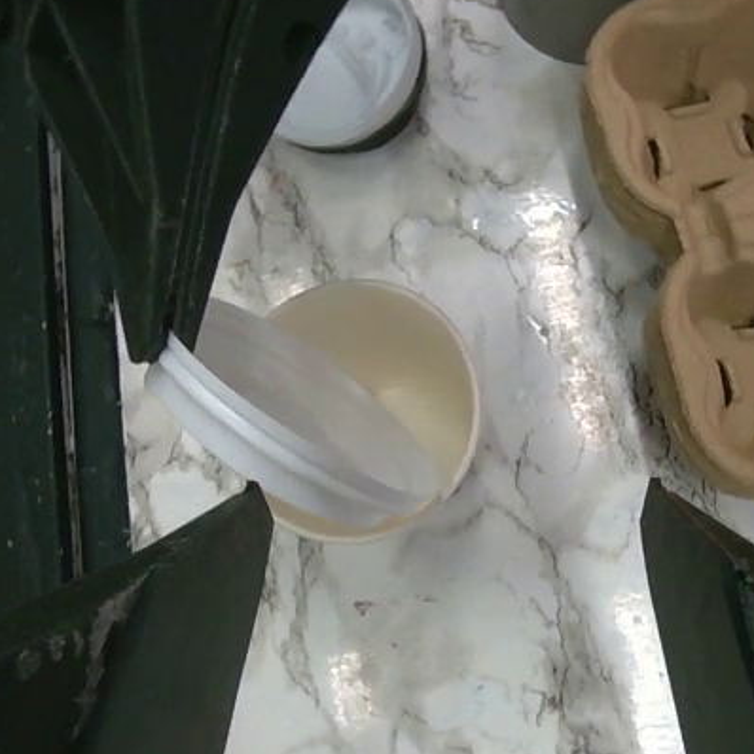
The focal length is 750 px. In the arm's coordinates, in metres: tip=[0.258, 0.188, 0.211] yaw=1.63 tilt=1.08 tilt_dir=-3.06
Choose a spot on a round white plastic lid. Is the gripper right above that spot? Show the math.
Round white plastic lid: pixel (357, 88)
Going straight down, the gripper lands at: (492, 546)
Error right in the image ≈ -0.062 m
Error up in the image ≈ 0.222 m
Image right, in the arm's axes = (cos(yaw), sin(yaw)) = (cos(1.63), sin(1.63)) = (-0.059, 0.998)
Image up, in the arm's axes = (-sin(yaw), cos(yaw)) = (-0.998, -0.059)
Move = error right × image right + error up × image up = -0.062 × (-0.059, 0.998) + 0.222 × (-0.998, -0.059) = (-0.218, -0.075) m
New position = tip + move = (0.258, 0.188) + (-0.218, -0.075) = (0.040, 0.113) m
Distance to move = √((-0.218)² + (-0.075)²) = 0.231 m
Lined up (within 0.02 m)? 0.231 ≥ 0.02, so no
